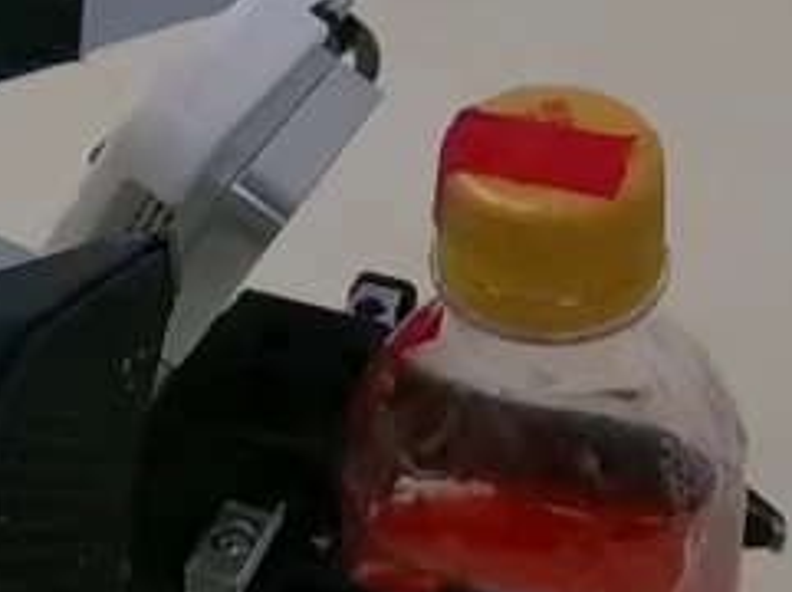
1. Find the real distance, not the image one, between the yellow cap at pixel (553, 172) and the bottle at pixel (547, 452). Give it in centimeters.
About 4.2 centimeters
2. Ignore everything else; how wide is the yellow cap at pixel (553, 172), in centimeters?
About 2.9 centimeters
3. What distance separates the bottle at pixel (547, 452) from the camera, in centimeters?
About 17.9 centimeters
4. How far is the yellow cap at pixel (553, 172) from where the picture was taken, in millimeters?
About 163 millimeters
